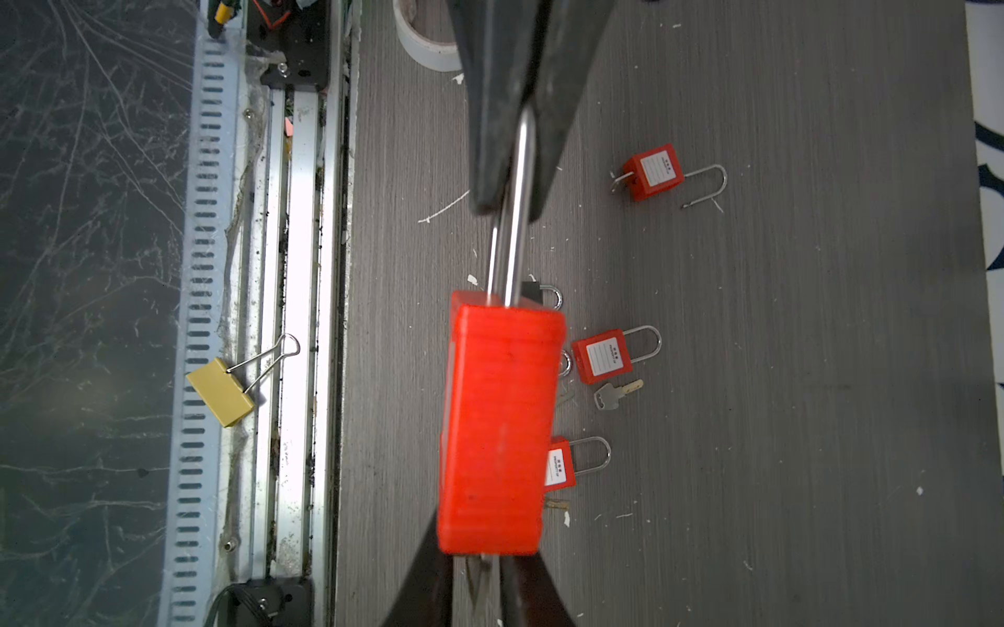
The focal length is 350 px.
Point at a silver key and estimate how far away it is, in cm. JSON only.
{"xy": [608, 397], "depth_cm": 34.5}
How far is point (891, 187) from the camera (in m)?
0.396
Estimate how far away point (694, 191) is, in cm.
37.1
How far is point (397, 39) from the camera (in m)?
0.350
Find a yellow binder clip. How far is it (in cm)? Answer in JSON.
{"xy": [217, 386], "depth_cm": 29.2}
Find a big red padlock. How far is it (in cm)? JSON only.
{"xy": [507, 334], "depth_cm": 6.2}
